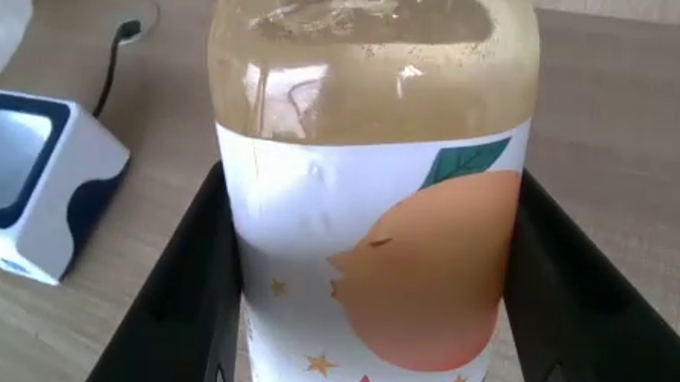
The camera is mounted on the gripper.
**Question:** For this image, determine the depth of the scanner at <14, 181>. Answer in centimeters. Just the number.
**Answer:** 31.1

**Question:** How much farther off is the surface at <631, 100> than the surface at <521, 275> (centimeters)? Just the number.
**Answer:** 25.0

**Question:** Is it the surface at <391, 323> or the surface at <624, 191> that's farther from the camera?
**Answer:** surface at <624, 191>

**Question:** If I'm looking through this camera, how far away is the surface at <86, 162> (centimeters)? Just the number.
**Answer:** 33.5

**Question:** I want to know how far the surface at <35, 372> is from the camera. Answer in centimeters. Just the number.
**Answer:** 30.5

**Question:** The surface at <86, 162> is how far from the scanner at <14, 181> (centimeters)? Just the number.
**Answer:** 4.5

**Question:** Along the viewing direction, how far away is the surface at <49, 229> (centimeters)? Just the number.
**Answer:** 31.6

**Question:** How much is the distance from the surface at <35, 372> to the surface at <391, 323> (centimeters)? Just the number.
**Answer:** 30.6

